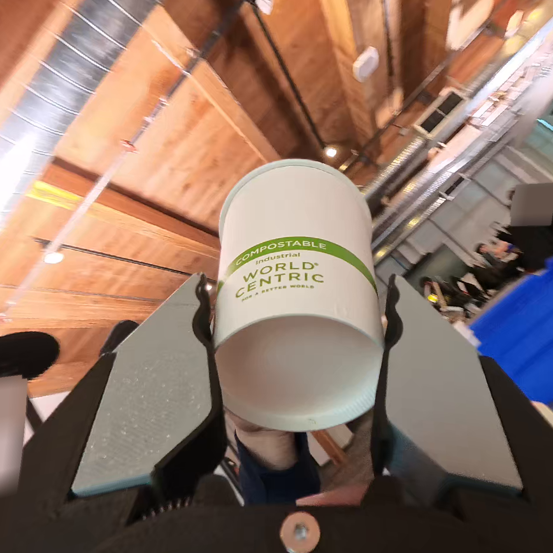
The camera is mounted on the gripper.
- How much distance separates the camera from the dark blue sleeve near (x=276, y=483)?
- 0.31 metres.
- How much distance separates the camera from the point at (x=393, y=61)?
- 4.24 metres.
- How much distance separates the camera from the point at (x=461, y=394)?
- 0.07 metres.
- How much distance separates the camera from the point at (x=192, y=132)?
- 3.17 metres.
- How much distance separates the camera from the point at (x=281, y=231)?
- 0.13 metres.
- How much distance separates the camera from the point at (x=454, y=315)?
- 2.62 metres.
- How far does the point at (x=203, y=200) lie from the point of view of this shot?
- 3.90 metres.
